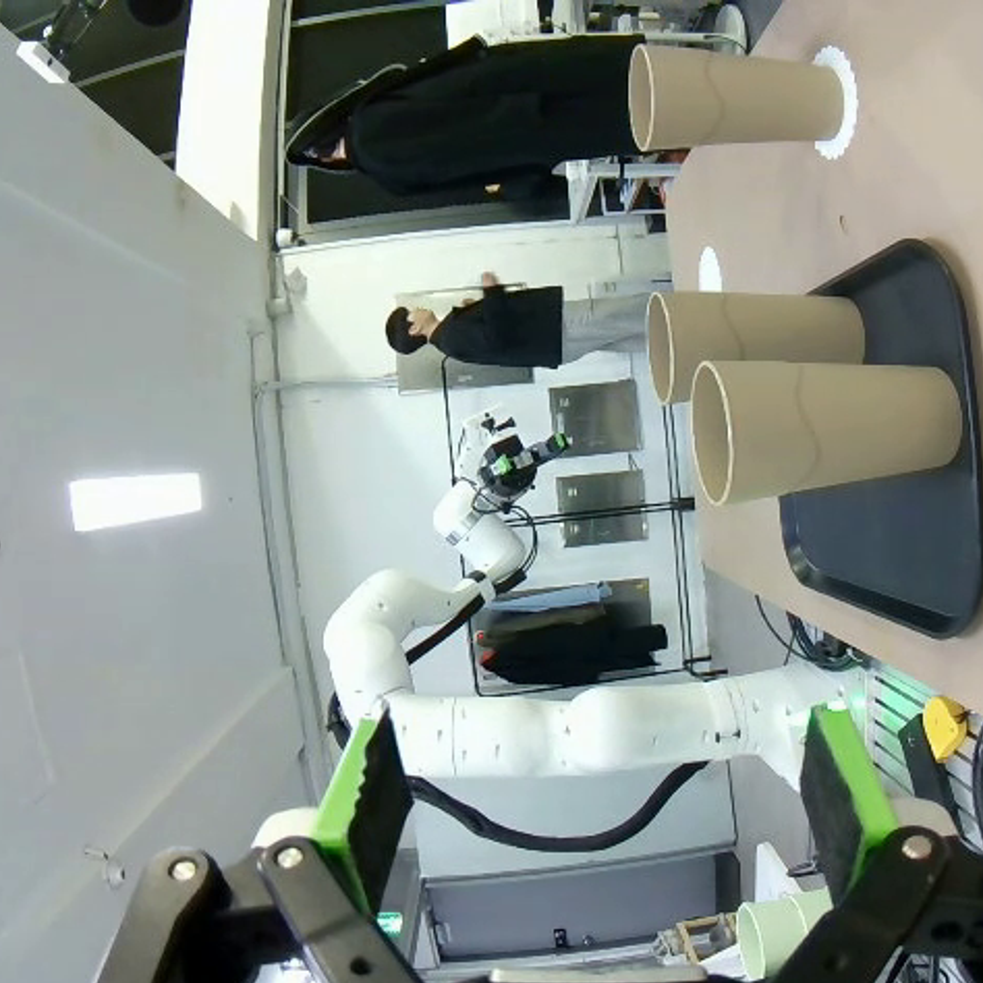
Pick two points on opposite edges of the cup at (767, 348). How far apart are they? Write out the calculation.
Real span ≈ 16.8 cm
Edges: (650, 348), (863, 348)
Span in pixels = 863 − 650 = 213 px
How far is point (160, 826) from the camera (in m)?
2.528
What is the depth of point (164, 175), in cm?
292.0
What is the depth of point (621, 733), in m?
0.922
